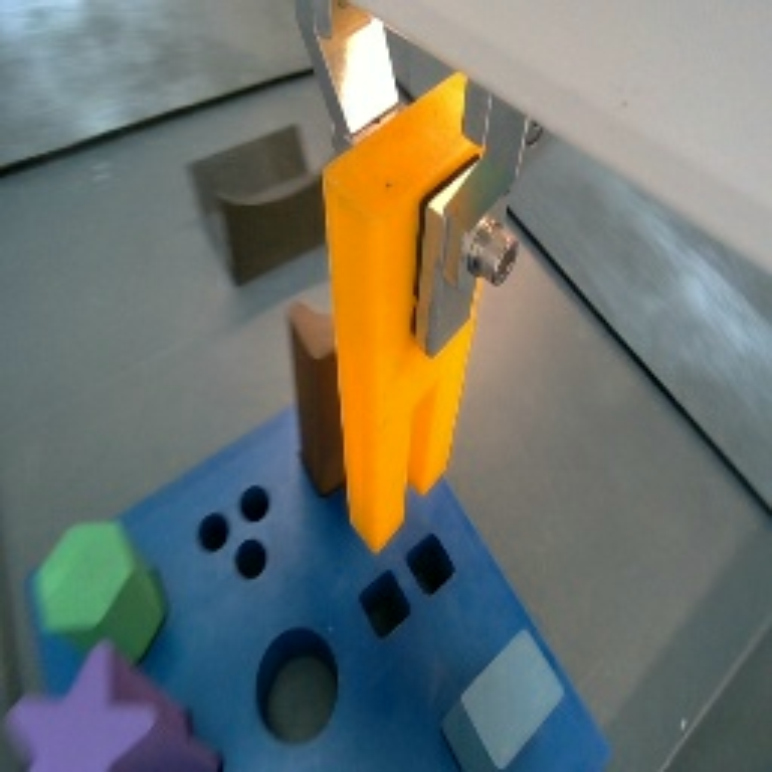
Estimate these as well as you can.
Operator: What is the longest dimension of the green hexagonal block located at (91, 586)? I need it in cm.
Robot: 5.8 centimetres
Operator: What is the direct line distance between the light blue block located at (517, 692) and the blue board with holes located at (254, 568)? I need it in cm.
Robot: 16.6 centimetres
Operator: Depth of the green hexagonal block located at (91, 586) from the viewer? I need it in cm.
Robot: 21.1 centimetres
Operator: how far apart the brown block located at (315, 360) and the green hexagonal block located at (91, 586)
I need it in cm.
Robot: 12.6 centimetres
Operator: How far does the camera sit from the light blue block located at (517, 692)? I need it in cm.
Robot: 20.2 centimetres
